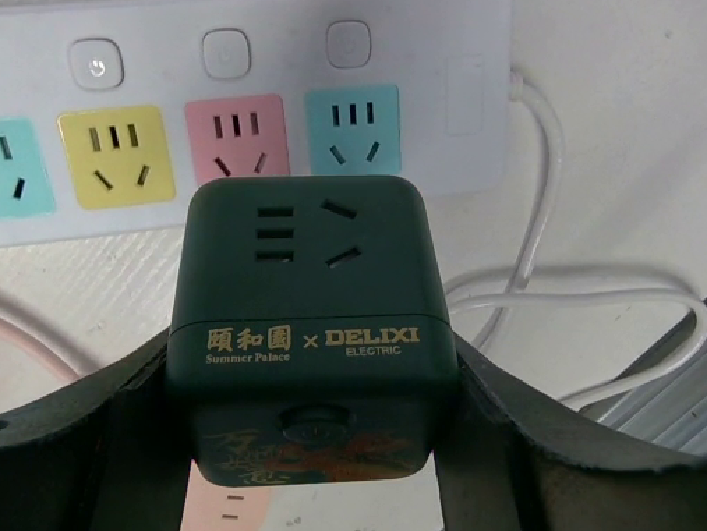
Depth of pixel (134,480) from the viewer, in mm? 94 millimetres
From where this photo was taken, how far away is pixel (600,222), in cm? 27 centimetres
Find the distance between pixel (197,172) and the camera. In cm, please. 19 centimetres
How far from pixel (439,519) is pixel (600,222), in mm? 201 millimetres
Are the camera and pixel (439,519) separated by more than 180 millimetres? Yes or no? yes
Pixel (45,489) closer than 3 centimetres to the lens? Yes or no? no
